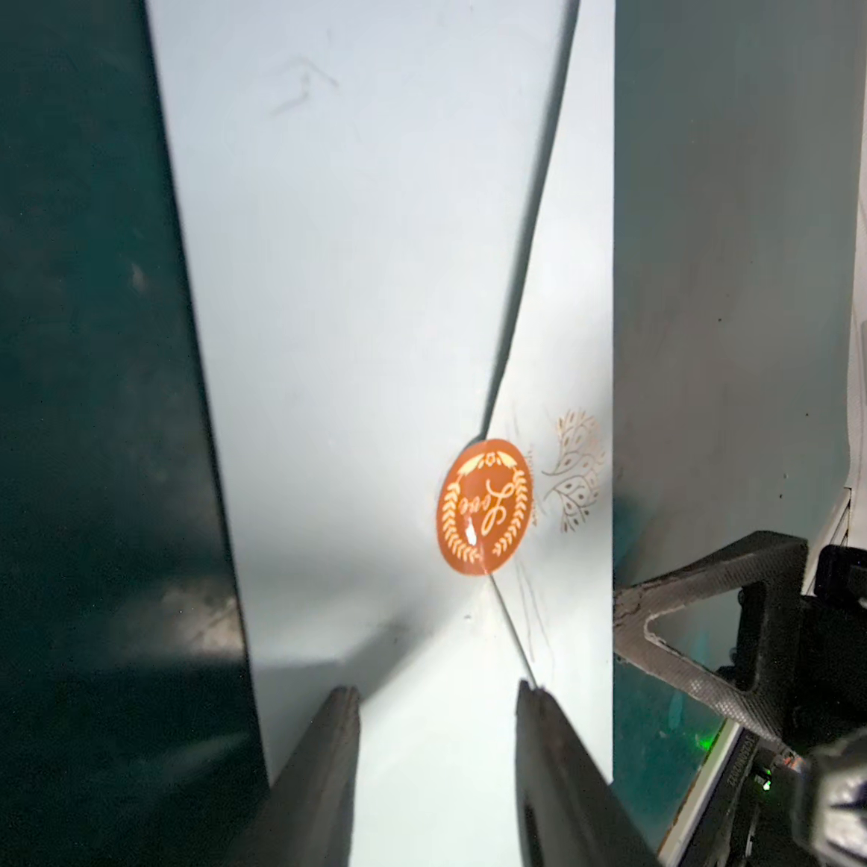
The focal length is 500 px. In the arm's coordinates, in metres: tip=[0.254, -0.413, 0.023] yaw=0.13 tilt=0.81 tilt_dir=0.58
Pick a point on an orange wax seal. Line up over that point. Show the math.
Orange wax seal: at (486, 495)
Going straight down, the gripper lands at: (405, 688)
Gap right in the image ≈ 0.023 m
Gap up in the image ≈ 0.034 m
Image right, in the arm's axes = (cos(yaw), sin(yaw)) = (cos(0.13), sin(0.13)) = (0.992, 0.130)
Image up, in the arm's axes = (-sin(yaw), cos(yaw)) = (-0.130, 0.992)
Move = gap right * image right + gap up * image up = 0.023 * (0.992, 0.130) + 0.034 * (-0.130, 0.992) = (0.018, 0.037) m
New position = tip + move = (0.254, -0.413) + (0.018, 0.037) = (0.272, -0.376) m
Length of the move = sqrt(0.018^2 + 0.037^2) = 0.041 m
Already lined up (within 0.02 m)? 0.041 >= 0.02, so no
